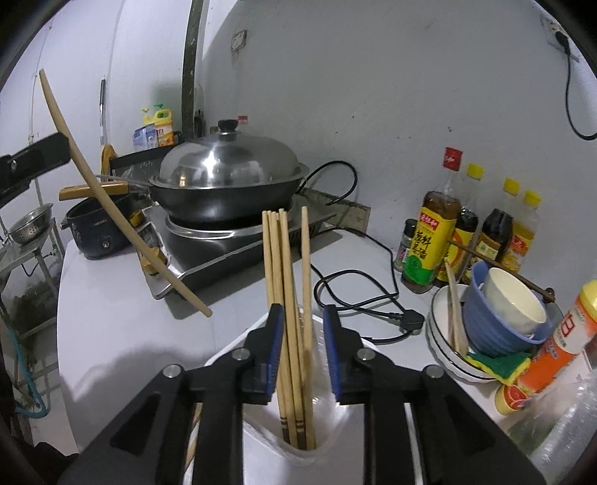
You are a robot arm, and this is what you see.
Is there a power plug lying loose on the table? Yes, a black plug on a black cord is resting on the white tabletop.
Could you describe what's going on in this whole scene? This is a cluttered cooking area with a white tabletop, seen from between the dark jaws of a gripper. Long wooden chopsticks stand in a pale container in front, with a covered pan on a cooker behind them. Sauce bottles and stacked bowls sit on the right, and more cookware is off to the left.
Find the depth of the point at x=213, y=252. Answer in inches. Answer in a sentence. The point at x=213, y=252 is at a depth of 12.8 inches.
Is the wok seen at x=227, y=204 or the point at x=268, y=73 the nearer one? Answer in a sentence. Between the wok seen at x=227, y=204 and the point at x=268, y=73, the lens is nearest to the wok seen at x=227, y=204.
Based on this photo, what's the distance between the point at x=420, y=72 and the wok seen at x=227, y=204? Answer in inches. Answer in a sentence. The 3D distance between the point at x=420, y=72 and the wok seen at x=227, y=204 comes to 18.3 inches.
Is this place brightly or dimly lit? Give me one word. Brightly
